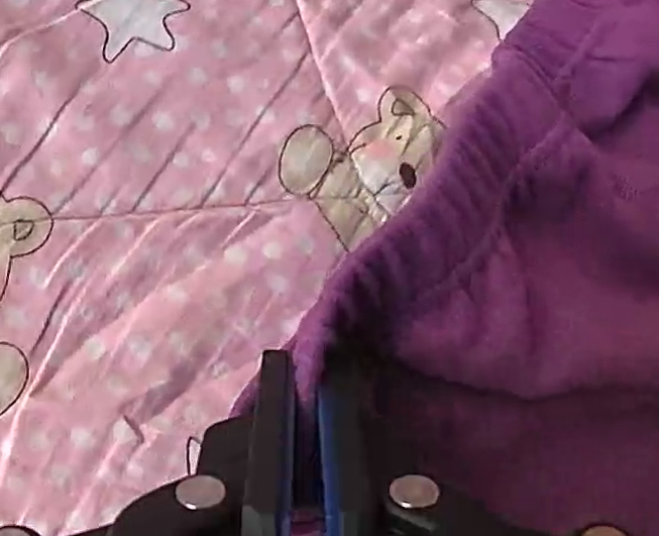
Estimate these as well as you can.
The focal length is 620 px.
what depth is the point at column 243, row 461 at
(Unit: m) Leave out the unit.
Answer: 0.085
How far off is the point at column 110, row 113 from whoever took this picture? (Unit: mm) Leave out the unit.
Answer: 142
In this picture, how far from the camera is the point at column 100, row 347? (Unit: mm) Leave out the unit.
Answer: 135
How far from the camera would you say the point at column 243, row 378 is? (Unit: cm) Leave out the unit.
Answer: 14.9
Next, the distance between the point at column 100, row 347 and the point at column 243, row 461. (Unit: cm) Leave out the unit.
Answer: 6.5
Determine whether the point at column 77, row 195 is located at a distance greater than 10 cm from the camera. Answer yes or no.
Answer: Yes.
